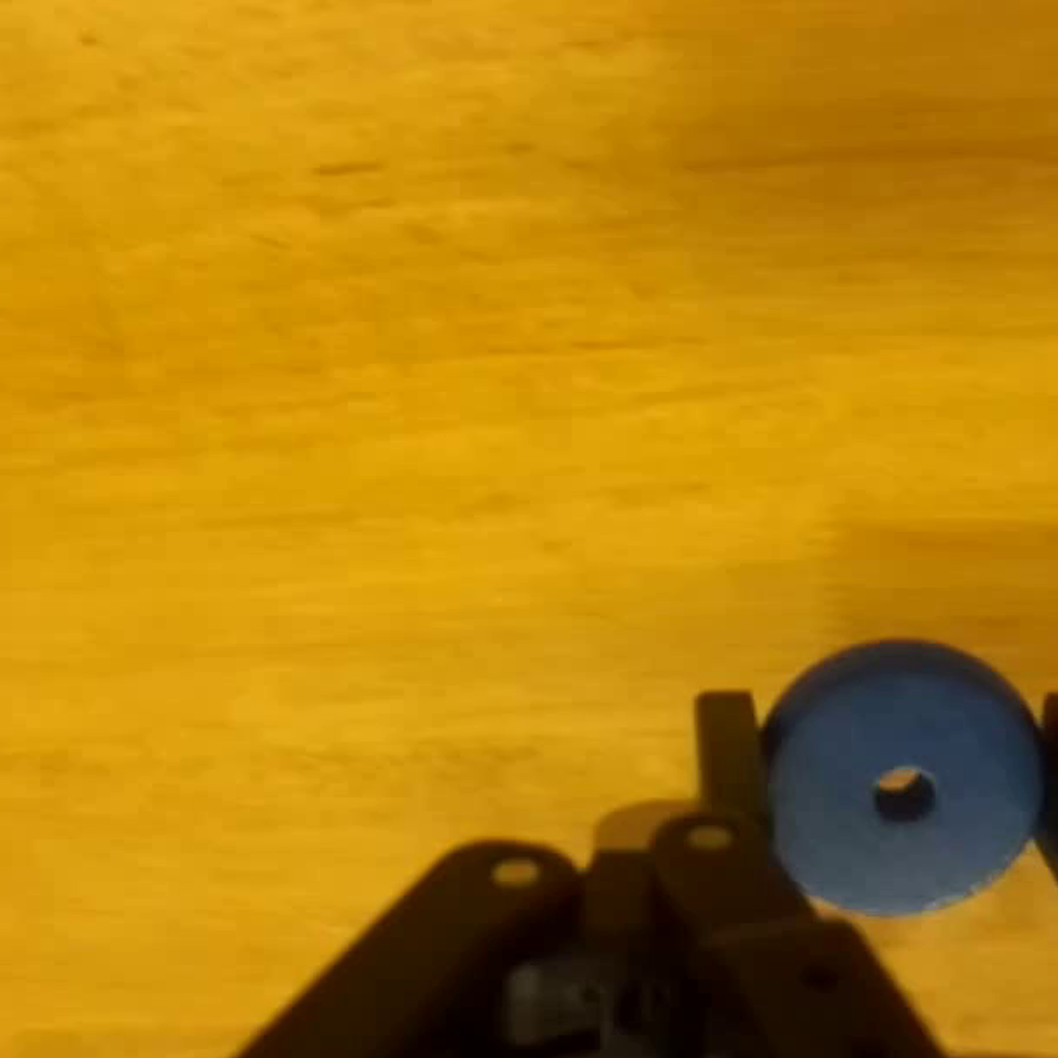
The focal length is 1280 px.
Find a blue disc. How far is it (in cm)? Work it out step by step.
Location: (897, 737)
Endpoints: (892, 640), (919, 912)
Span in pixels = √((919 - 892)² + (912 - 640)²) = 273 px
Physical span ≈ 3.5 cm
Depth = focal length · physical span / span in pixels = 1280 · 3.5 / 273 = 16.4 cm
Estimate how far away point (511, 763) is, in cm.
27.7
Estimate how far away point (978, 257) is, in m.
0.228
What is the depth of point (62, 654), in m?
0.275
